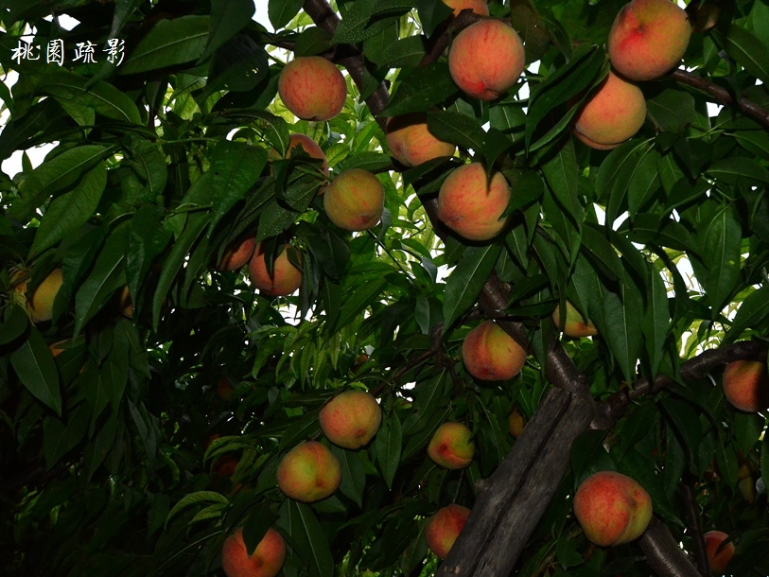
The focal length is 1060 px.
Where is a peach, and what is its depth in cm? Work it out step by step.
Location: (612, 509)
Edge pixels: (574, 494), (649, 522)
Size in pixels = √((649 - 574)² + (522 - 494)²) = 80 px
Actual size ≈ 8.1 cm
Distance = focal length · actual size / size in pixels = 1060 · 8.1 / 80 = 107.3 cm
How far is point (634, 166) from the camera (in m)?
0.950
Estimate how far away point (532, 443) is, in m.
1.105
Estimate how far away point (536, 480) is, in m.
1.084
